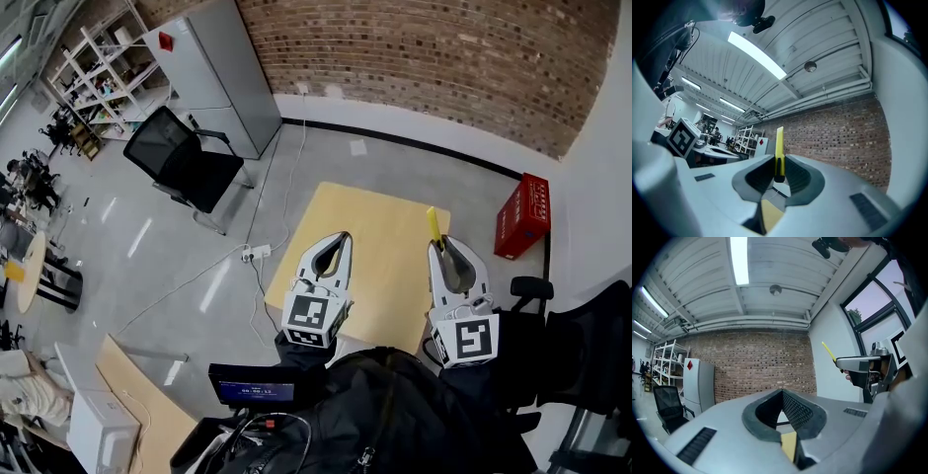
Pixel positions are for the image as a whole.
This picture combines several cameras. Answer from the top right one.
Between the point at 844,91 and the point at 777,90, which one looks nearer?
the point at 844,91

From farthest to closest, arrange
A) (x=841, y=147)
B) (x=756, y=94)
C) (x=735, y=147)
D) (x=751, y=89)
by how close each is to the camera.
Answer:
(x=735, y=147), (x=756, y=94), (x=751, y=89), (x=841, y=147)

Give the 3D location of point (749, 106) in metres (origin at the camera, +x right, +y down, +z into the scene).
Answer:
(-1.253, -0.528, 2.585)

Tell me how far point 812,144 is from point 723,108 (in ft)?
15.074

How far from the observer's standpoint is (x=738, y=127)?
4.647 meters

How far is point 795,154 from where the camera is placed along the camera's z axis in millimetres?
1630

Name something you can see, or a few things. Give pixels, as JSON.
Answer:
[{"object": "knife", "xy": [779, 144]}]

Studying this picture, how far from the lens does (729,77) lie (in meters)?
1.597

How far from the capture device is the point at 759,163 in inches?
2.98

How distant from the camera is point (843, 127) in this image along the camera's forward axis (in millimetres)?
1108

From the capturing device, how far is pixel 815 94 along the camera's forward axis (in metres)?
1.389

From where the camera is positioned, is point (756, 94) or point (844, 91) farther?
point (756, 94)

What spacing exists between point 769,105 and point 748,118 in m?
1.752

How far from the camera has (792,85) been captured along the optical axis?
5.555 feet

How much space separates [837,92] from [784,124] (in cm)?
174.2

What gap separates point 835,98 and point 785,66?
125.6 cm

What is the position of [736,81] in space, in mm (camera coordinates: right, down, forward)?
(-1324, -1162, 1726)

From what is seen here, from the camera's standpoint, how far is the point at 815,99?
4.853 feet
